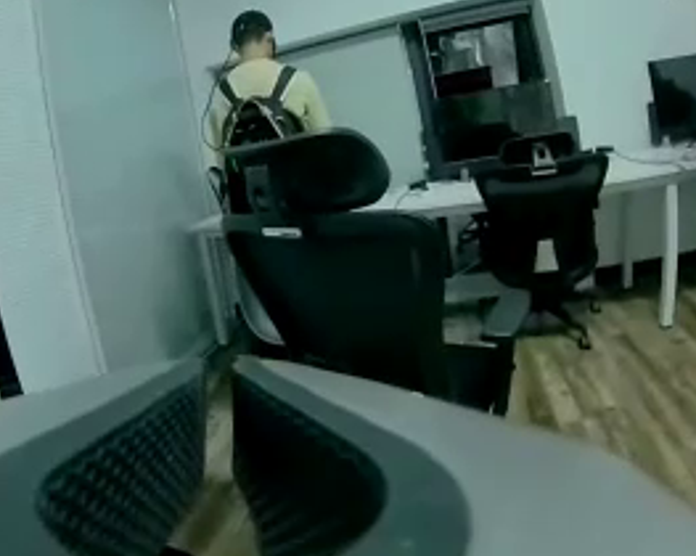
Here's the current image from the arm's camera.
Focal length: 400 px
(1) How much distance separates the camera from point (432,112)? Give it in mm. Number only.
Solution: 2108
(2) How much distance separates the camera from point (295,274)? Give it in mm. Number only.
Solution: 805
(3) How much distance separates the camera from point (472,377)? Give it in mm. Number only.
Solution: 1188
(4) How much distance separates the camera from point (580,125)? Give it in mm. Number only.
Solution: 2097
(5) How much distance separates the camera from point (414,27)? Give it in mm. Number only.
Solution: 2156
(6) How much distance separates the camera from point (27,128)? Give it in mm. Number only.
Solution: 1031
